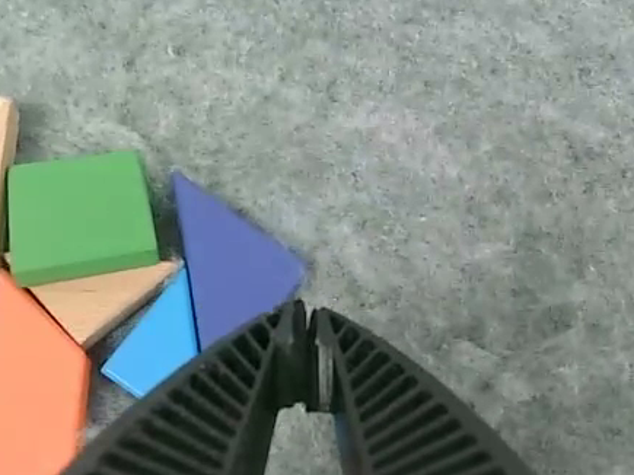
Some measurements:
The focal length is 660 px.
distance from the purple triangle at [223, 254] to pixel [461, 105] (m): 0.098
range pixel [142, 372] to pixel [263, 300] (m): 0.036
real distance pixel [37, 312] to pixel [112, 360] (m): 0.023
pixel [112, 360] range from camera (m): 0.173
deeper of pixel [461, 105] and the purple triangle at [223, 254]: pixel [461, 105]
